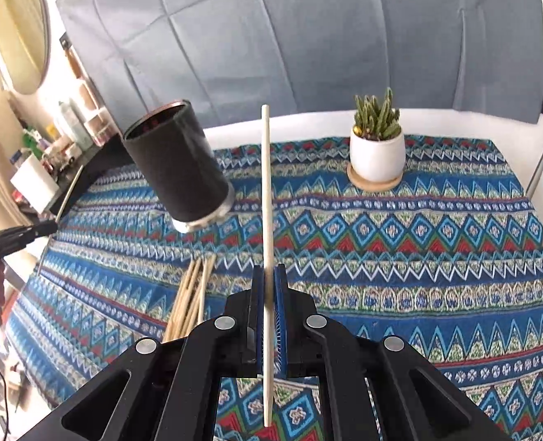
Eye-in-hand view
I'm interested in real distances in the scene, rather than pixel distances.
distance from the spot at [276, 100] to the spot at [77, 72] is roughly 64.2 cm
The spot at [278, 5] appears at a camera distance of 33.2 cm.
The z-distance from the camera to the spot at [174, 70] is 48.3 cm.
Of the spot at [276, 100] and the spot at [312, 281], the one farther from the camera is the spot at [276, 100].
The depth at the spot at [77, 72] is 50.5 cm.
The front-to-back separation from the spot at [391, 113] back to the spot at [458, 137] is 8.9 cm.
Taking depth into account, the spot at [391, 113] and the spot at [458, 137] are 22.1 cm apart.
